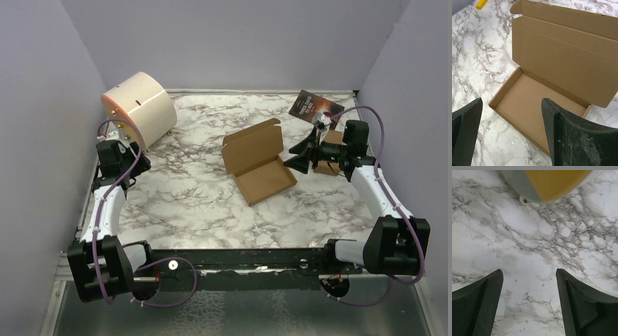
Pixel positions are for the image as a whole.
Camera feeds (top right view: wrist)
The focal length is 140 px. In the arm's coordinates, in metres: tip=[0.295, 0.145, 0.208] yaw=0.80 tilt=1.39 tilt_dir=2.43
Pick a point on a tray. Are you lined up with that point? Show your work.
Tray: pixel (522, 100)
Where the gripper would land if it went straight down: (540, 130)
Error right in the picture ≈ -0.040 m
Error up in the picture ≈ 0.078 m
Picture right, in the arm's axes = (cos(yaw), sin(yaw)) = (cos(0.80), sin(0.80)) = (0.697, 0.717)
Picture up, in the arm's axes = (-sin(yaw), cos(yaw)) = (-0.717, 0.697)
Move = error right * picture right + error up * picture up = -0.040 * (0.697, 0.717) + 0.078 * (-0.717, 0.697) = (-0.084, 0.026) m
Target = tip + move = (0.295, 0.145) + (-0.084, 0.026) = (0.211, 0.171) m
Distance to move = sqrt((-0.084)^2 + 0.026^2) = 0.088 m
Lined up (within 0.02 m)? 0.088 >= 0.02, so no
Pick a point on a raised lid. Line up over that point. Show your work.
Raised lid: pixel (569, 58)
Where the gripper would land if it went straight down: (540, 130)
Error right in the picture ≈ 0.082 m
Error up in the picture ≈ 0.108 m
Picture right, in the arm's axes = (cos(yaw), sin(yaw)) = (cos(0.80), sin(0.80)) = (0.697, 0.717)
Picture up, in the arm's axes = (-sin(yaw), cos(yaw)) = (-0.717, 0.697)
Move = error right * picture right + error up * picture up = 0.082 * (0.697, 0.717) + 0.108 * (-0.717, 0.697) = (-0.020, 0.134) m
Target = tip + move = (0.295, 0.145) + (-0.020, 0.134) = (0.275, 0.279) m
Distance to move = sqrt((-0.020)^2 + 0.134^2) = 0.135 m
Lined up already (within 0.02 m)? 0.135 >= 0.02, so no
